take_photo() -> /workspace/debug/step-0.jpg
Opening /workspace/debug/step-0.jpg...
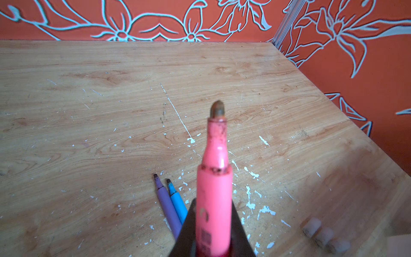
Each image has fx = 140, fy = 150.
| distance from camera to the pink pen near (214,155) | 57 mm. |
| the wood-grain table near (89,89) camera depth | 317 mm. |
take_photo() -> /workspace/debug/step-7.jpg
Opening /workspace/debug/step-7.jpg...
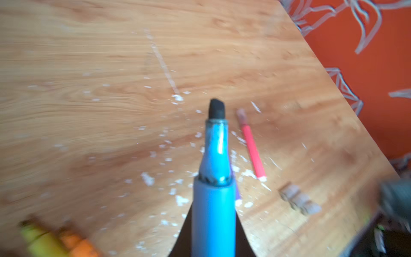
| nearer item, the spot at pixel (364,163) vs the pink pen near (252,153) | The pink pen near (252,153). |
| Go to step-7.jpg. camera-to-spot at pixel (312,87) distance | 439 mm. |
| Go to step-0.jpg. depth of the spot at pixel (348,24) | 506 mm. |
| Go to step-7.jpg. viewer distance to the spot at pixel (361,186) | 343 mm. |
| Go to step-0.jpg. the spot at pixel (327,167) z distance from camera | 350 mm. |
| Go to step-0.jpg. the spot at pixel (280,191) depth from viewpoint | 287 mm. |
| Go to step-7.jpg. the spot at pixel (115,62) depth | 260 mm. |
